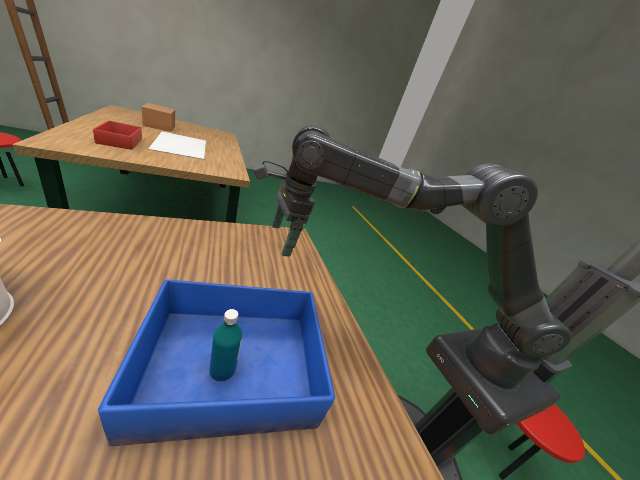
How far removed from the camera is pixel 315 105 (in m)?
4.449

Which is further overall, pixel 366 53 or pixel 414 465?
pixel 366 53

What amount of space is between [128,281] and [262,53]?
13.851 ft

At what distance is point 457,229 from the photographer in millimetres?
4991

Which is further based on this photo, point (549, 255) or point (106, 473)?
point (549, 255)

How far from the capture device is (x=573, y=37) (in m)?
3.543

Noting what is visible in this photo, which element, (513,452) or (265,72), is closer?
(513,452)

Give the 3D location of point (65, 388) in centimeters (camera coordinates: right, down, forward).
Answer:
(-56.8, 33.1, 55.0)

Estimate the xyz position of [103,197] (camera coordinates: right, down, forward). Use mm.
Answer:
(-2246, -441, 2555)

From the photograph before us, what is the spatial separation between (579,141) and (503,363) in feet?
14.755

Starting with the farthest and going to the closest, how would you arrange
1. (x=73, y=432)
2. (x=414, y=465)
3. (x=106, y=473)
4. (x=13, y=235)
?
(x=13, y=235)
(x=414, y=465)
(x=73, y=432)
(x=106, y=473)

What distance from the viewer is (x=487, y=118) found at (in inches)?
180.18

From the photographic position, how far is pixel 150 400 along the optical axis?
1.865 feet

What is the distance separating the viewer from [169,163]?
1.847 metres

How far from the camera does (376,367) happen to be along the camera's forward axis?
826 millimetres

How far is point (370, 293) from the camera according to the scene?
2.461 m

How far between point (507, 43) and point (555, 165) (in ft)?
8.085

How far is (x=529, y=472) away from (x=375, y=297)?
1437mm

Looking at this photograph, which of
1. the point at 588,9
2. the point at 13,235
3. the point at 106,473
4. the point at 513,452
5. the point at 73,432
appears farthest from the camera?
the point at 588,9

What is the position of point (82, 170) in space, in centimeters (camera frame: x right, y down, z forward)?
(-279.0, -81.6, 289.4)

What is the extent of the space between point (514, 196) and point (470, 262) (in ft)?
13.155

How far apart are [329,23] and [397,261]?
3827 millimetres

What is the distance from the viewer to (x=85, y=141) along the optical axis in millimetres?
1753
